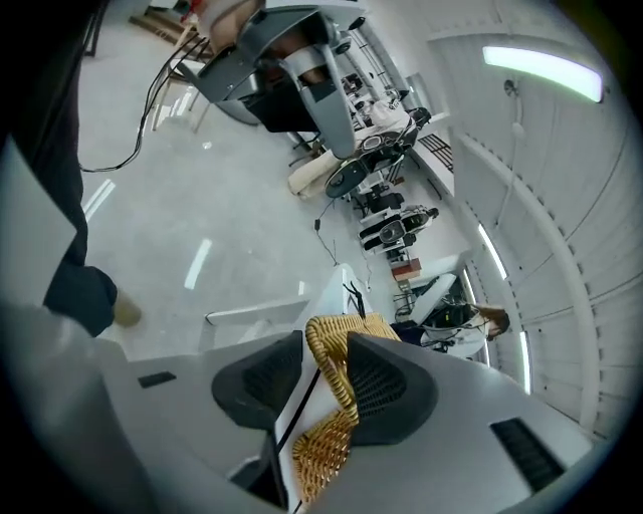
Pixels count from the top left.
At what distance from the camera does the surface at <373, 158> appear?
Around 120.1 centimetres
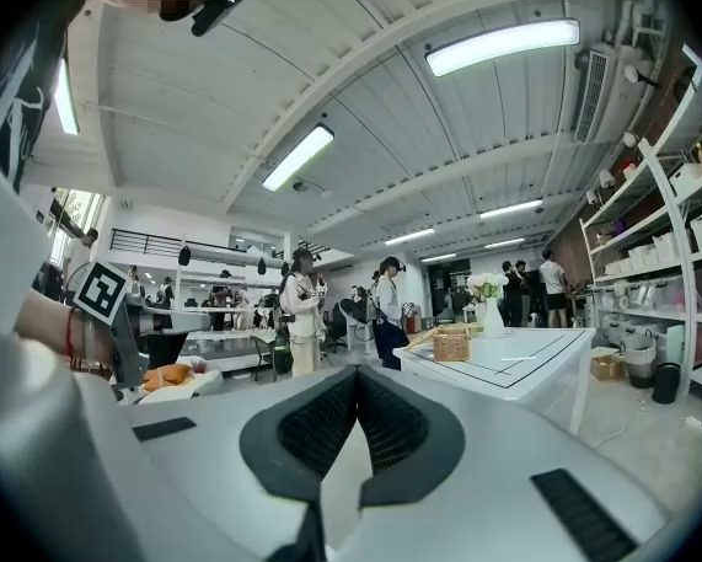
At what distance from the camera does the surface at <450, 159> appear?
Around 215.3 centimetres
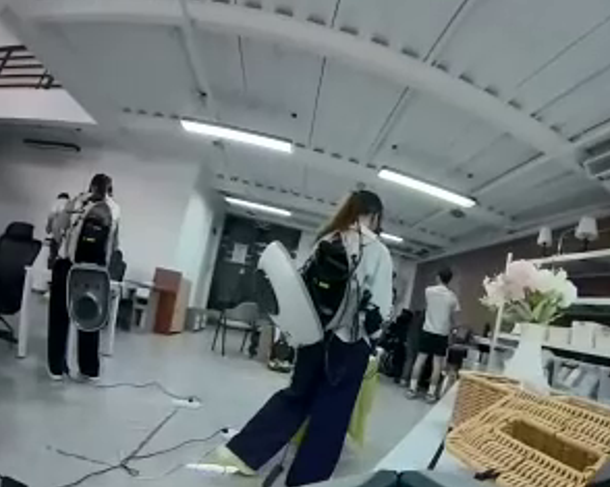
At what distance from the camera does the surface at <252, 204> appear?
Around 585.4 centimetres
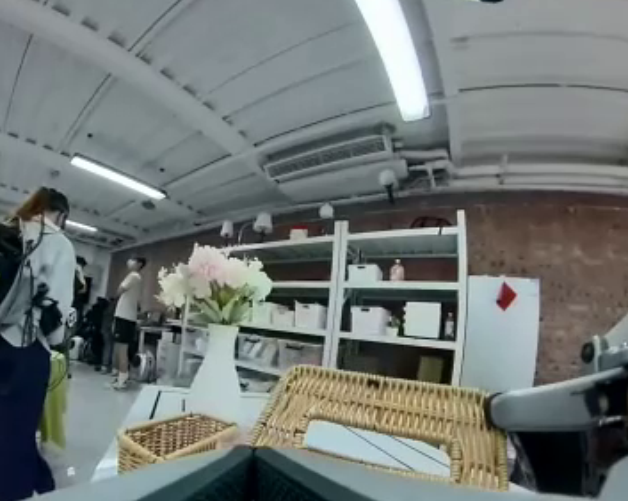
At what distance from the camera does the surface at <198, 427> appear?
Around 25.0 centimetres
